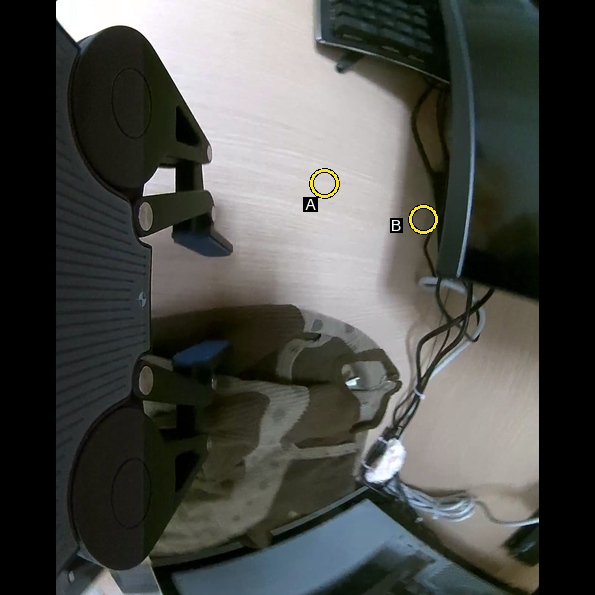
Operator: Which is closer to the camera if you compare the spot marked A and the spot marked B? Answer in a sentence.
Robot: Depth-wise, of the spot marked A and the spot marked B, the nearer is the spot marked A.
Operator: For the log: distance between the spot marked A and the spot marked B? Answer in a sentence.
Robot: The spot marked B lies at a distance from the spot marked A of about 14.4 centimetres.
